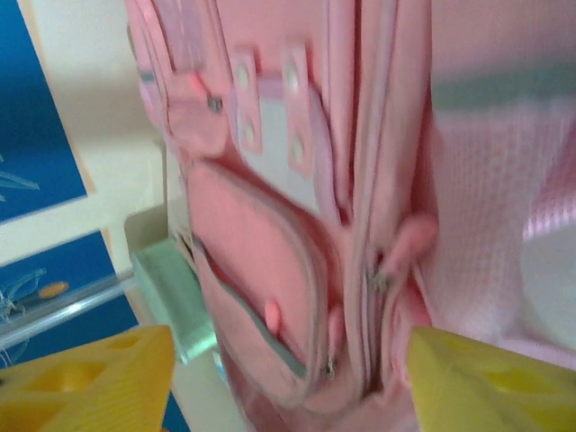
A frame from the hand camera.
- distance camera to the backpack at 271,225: 212 mm
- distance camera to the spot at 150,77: 350 mm
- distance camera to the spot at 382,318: 160 mm
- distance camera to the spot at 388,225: 138 mm
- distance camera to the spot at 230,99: 221 mm
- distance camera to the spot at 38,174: 519 mm
